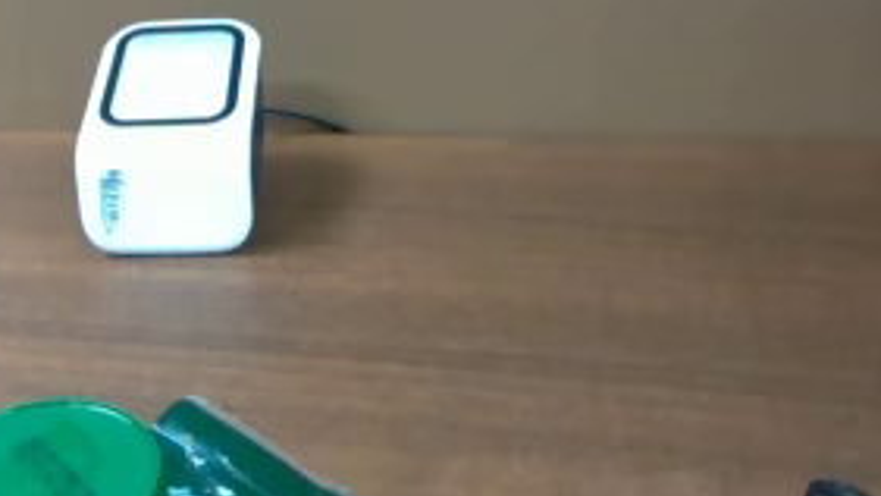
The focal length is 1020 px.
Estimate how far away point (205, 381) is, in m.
0.426
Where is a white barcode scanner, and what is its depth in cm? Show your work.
Pixel: (170, 111)
Edges: (79, 136), (258, 136)
Size in the image = 258 - 79 = 179 px
True size ≈ 9.1 cm
Depth = focal length × true size / size in the image = 1020 × 9.1 / 179 = 51.9 cm
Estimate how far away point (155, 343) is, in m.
0.452
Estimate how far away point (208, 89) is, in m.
0.534
